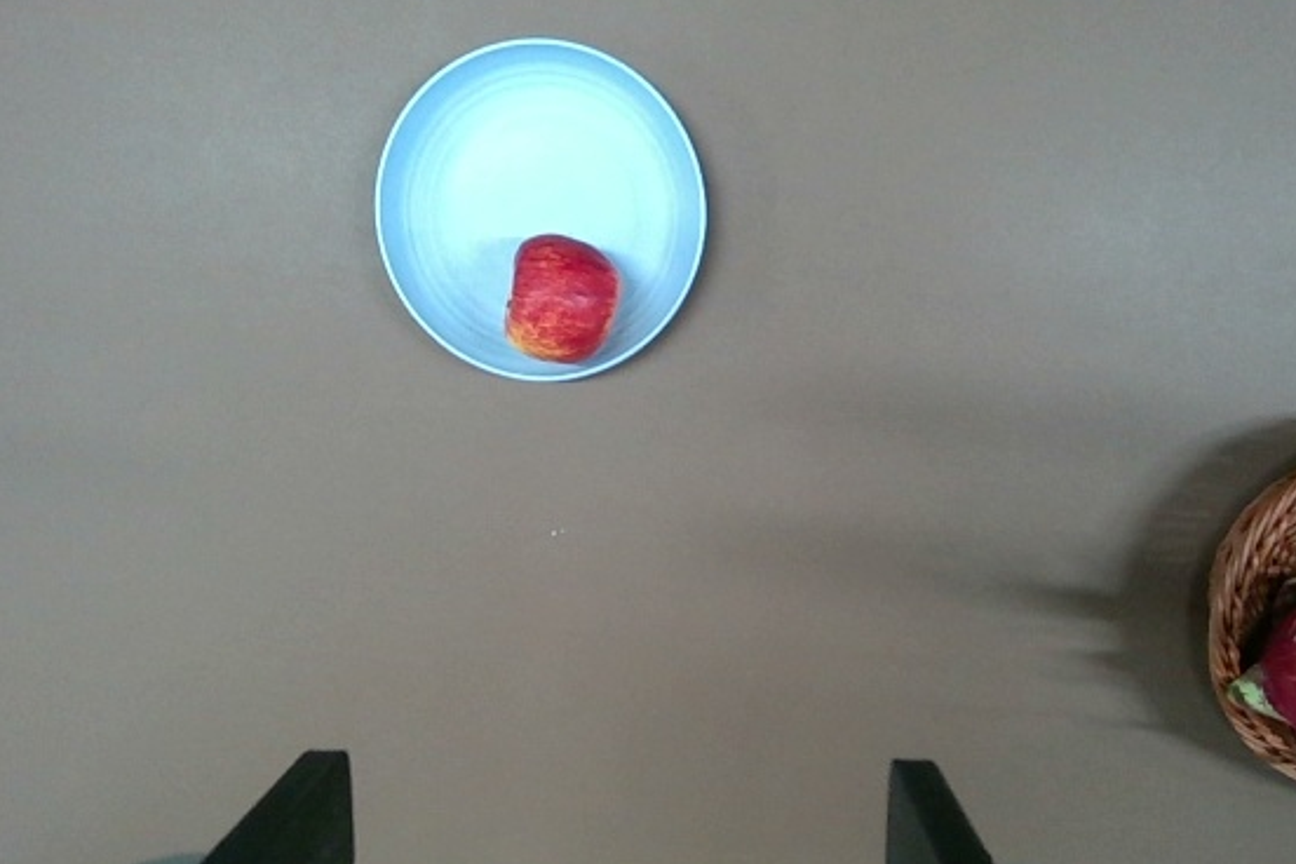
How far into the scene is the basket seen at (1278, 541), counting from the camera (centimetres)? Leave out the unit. 59.4
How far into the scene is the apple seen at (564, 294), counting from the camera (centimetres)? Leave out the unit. 50.3
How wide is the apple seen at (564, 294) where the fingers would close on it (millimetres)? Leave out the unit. 59
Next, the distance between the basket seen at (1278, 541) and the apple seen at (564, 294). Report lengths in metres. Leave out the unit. 0.489
